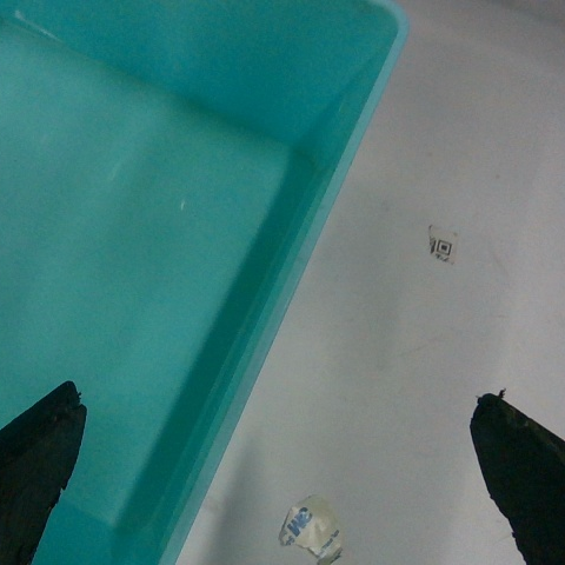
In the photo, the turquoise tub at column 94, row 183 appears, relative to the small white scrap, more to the left.
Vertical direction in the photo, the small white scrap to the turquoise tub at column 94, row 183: up.
